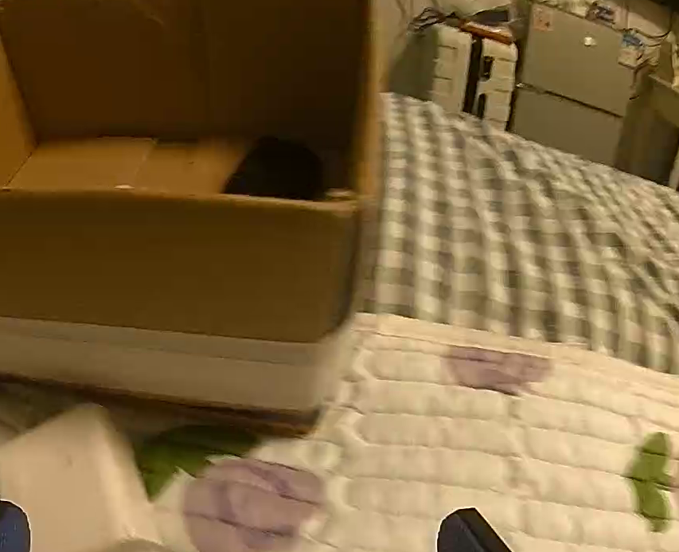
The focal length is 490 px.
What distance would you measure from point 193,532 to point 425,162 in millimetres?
244

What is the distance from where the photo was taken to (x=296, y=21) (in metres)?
0.227

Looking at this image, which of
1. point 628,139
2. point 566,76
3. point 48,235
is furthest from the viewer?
point 628,139

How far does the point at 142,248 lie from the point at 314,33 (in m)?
0.180

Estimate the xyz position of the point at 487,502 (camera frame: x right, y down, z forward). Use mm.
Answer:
(53, 73, 149)

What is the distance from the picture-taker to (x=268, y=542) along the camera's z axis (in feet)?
0.443

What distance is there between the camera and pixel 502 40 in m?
1.368

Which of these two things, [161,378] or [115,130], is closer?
[161,378]

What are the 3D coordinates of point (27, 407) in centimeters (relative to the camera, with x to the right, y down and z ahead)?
(-12.2, 4.9, 16.0)

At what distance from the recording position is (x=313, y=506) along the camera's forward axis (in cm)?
14.7

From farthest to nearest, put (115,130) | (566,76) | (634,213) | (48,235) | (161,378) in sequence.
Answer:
1. (566,76)
2. (634,213)
3. (115,130)
4. (161,378)
5. (48,235)

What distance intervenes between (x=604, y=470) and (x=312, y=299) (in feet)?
0.454

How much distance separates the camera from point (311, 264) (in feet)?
0.335

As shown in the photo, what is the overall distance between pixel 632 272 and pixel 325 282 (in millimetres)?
225

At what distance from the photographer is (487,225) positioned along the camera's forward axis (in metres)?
0.259

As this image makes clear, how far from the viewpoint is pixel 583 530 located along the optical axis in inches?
5.58

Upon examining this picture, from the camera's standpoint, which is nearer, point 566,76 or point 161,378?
point 161,378

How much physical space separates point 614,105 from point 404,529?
5.634 ft

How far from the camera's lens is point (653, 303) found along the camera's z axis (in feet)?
0.755

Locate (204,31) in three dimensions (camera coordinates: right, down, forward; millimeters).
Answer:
(-64, -133, 233)

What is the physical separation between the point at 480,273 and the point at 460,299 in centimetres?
2.1

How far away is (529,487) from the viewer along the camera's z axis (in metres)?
0.154
